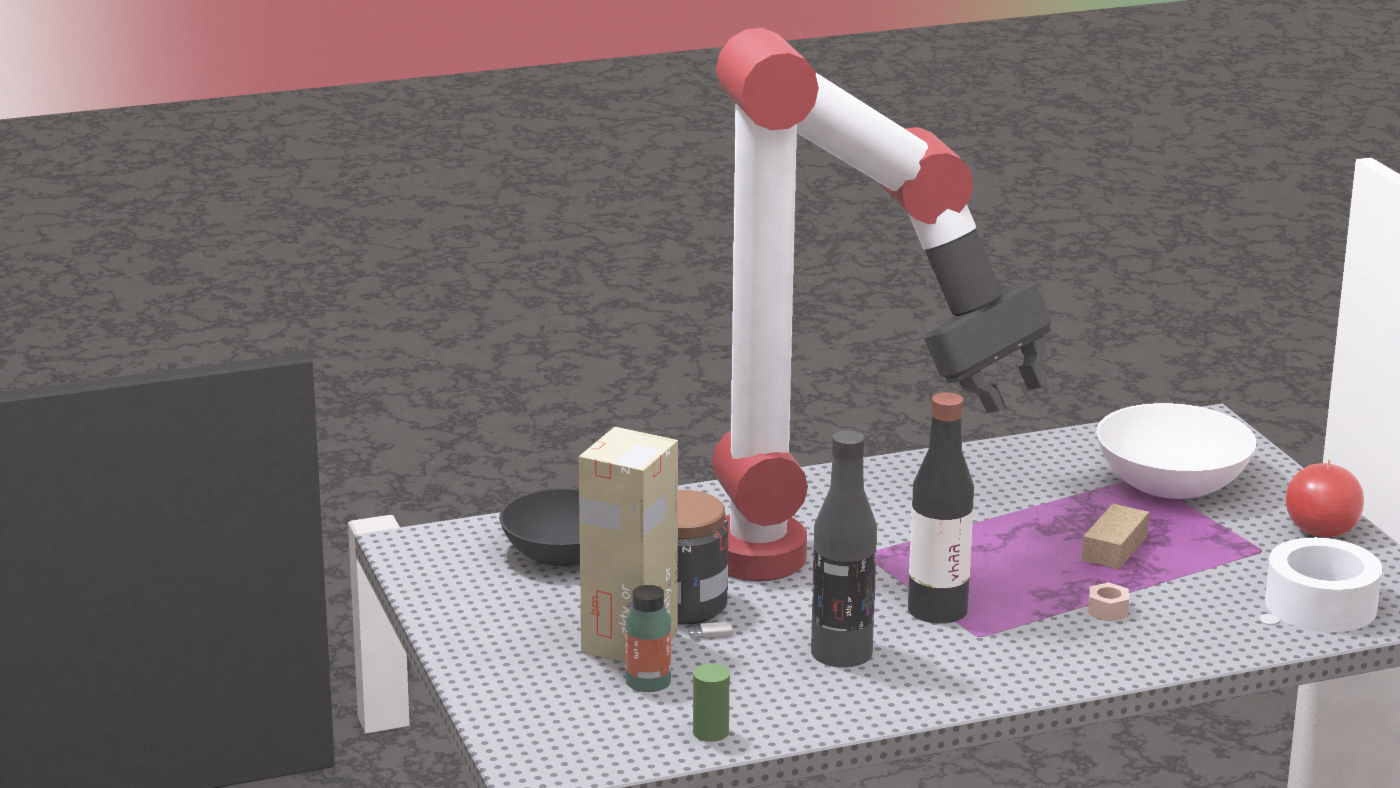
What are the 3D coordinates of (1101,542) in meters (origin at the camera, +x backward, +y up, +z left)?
(-2.878, -0.153, -0.412)

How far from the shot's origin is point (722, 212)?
6.411 m

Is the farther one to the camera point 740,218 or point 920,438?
point 920,438

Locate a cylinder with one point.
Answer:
(711, 702)

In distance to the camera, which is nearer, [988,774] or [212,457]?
[212,457]

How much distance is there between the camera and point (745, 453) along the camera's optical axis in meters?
2.818

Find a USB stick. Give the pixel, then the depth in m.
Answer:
[711,630], 2.741 m

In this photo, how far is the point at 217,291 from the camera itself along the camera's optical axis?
5958 mm

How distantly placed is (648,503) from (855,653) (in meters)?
0.254

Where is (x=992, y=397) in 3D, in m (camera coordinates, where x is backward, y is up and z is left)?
(-2.879, -0.004, -0.301)

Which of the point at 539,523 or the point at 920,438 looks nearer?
the point at 539,523

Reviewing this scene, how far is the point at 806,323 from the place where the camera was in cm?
582.0

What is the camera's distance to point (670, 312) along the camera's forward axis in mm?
5869

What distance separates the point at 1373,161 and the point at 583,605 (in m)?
1.116

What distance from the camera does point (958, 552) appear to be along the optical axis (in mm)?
2746

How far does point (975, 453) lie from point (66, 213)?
371.7 cm

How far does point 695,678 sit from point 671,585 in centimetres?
18.1

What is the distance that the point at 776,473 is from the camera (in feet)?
9.227

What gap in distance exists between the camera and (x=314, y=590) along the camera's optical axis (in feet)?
13.463
